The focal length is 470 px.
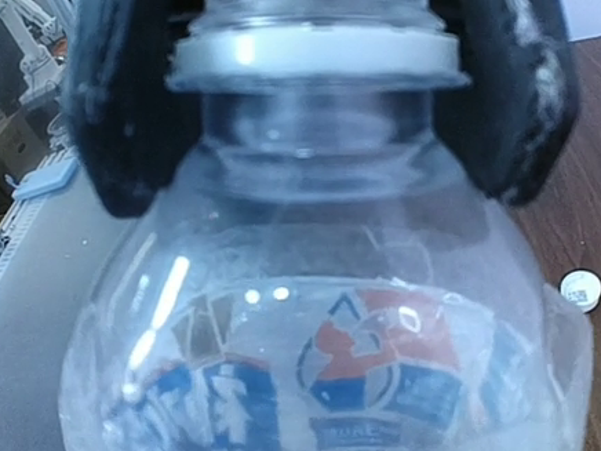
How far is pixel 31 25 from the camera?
1.09 m

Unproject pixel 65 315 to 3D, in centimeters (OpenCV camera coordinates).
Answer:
(-27.5, 10.8, 49.7)

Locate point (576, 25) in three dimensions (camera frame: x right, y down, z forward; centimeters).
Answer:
(39.6, -28.3, 54.7)

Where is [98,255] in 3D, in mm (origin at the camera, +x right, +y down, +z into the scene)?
(-254, 41, 554)

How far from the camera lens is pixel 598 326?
27.8cm

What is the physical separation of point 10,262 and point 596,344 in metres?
0.75

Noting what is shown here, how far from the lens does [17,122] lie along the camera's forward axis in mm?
2544

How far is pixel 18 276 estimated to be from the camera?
60.0 centimetres

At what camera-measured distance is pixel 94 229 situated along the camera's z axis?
602 mm

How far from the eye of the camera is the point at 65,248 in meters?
0.60

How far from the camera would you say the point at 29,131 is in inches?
104.02

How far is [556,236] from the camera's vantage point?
0.34 m

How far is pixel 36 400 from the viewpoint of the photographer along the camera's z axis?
0.42 metres
